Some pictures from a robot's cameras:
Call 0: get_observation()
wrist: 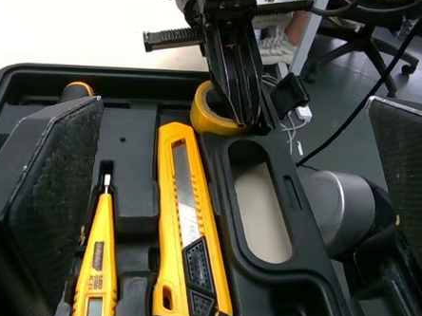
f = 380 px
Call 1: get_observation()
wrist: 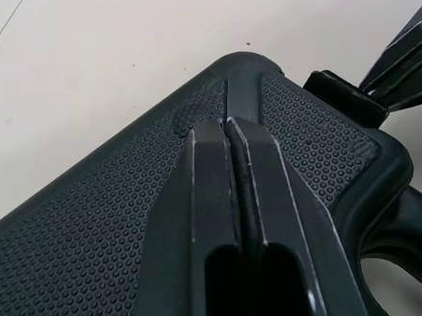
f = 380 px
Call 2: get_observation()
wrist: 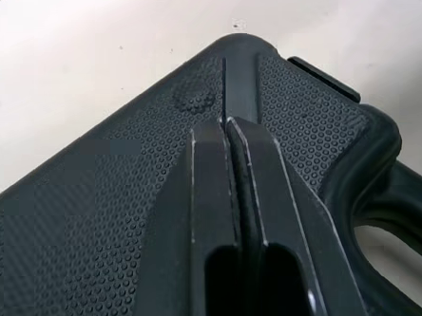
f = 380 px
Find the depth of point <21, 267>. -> Approximately 3.8 inches.
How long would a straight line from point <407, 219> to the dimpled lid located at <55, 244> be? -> Approximately 4.0 inches.
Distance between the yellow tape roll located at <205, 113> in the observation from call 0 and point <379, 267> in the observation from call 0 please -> Approximately 8.4 inches.
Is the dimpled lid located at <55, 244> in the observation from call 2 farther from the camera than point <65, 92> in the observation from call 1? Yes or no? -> No.
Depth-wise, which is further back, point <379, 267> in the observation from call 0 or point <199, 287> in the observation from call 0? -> Point <379, 267> in the observation from call 0.
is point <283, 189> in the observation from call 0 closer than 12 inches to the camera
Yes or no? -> Yes.
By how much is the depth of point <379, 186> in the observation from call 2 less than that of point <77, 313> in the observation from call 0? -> 2.0 inches.
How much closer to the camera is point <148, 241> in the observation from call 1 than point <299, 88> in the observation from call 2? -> 2.3 inches.
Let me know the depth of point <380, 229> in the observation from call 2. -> Approximately 5.1 inches.
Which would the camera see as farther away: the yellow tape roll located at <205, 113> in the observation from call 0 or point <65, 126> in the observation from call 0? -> The yellow tape roll located at <205, 113> in the observation from call 0.
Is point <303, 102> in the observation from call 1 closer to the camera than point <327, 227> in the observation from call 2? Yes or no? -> No.
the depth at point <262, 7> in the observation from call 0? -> Approximately 9.3 inches.
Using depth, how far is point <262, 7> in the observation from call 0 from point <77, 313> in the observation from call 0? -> Approximately 8.0 inches.
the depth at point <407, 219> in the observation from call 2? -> Approximately 4.5 inches.
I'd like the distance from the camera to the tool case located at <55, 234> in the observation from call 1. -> Approximately 4.0 inches.
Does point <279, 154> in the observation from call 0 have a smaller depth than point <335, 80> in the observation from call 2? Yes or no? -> No.
